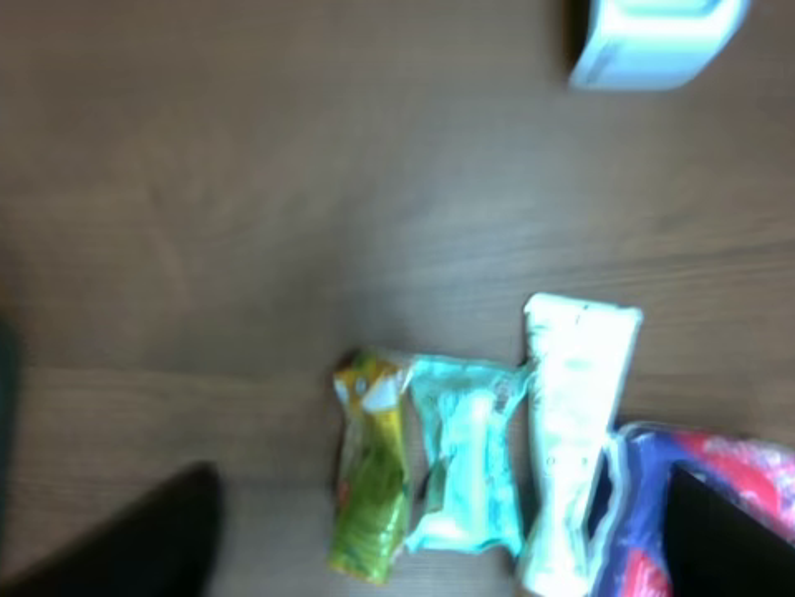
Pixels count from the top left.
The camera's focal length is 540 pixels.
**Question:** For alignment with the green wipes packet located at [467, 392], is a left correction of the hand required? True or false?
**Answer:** False.

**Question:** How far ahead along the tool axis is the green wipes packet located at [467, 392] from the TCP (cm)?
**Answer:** 21.2cm.

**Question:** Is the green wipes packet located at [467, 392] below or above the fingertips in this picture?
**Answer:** Above.

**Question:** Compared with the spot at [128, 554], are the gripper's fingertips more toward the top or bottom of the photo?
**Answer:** Top.

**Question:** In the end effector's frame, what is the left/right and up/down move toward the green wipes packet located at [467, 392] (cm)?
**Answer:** Right: 2.4cm, then down: 13.1cm.

